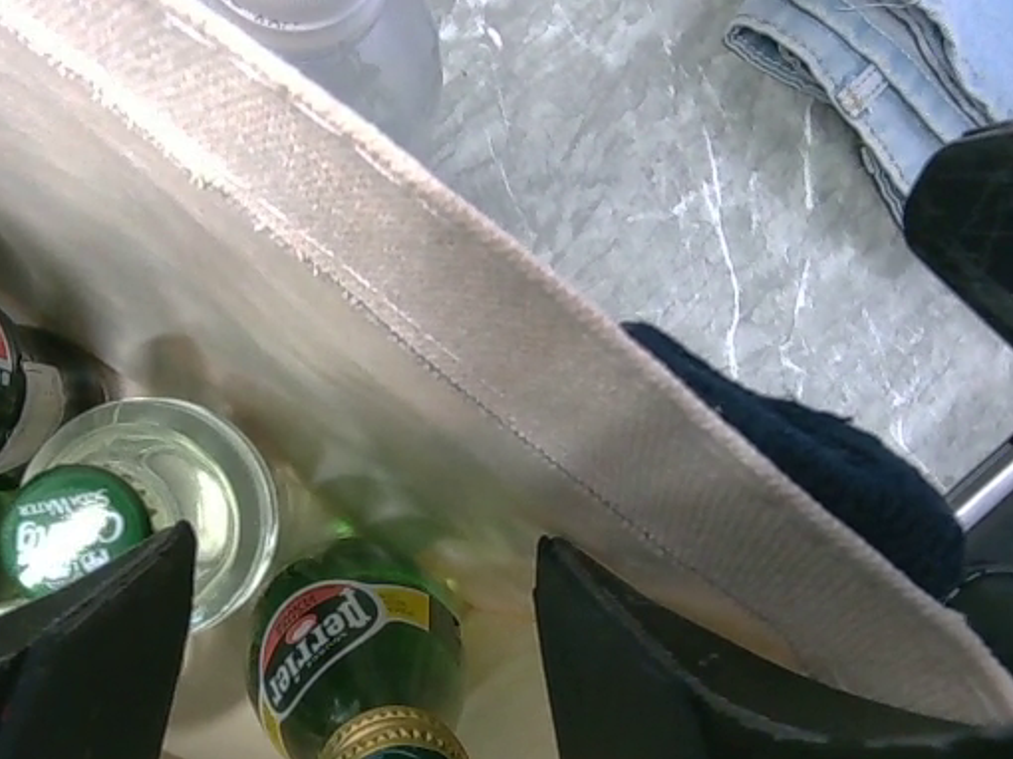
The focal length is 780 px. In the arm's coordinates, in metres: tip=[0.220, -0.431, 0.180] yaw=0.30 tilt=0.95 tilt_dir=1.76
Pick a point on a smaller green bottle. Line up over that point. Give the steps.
Smaller green bottle: pixel (354, 666)
Where the gripper would land: (320, 528)
Gap right in the image ≈ 0.001 m
Gap up in the image ≈ -0.027 m
Image right, in the arm's axes = (cos(yaw), sin(yaw)) = (cos(0.30), sin(0.30)) = (0.955, 0.296)
Image up, in the arm's axes = (-sin(yaw), cos(yaw)) = (-0.296, 0.955)
Move = gap right * image right + gap up * image up = 0.001 * (0.955, 0.296) + (-0.027) * (-0.296, 0.955) = (0.009, -0.025) m
Target = tip + move = (0.220, -0.431) + (0.009, -0.025) = (0.229, -0.456) m
Distance to move = sqrt(0.009^2 + (-0.025)^2) = 0.027 m
Lined up before moving (within 0.02 m)? 0.027 >= 0.02, so no
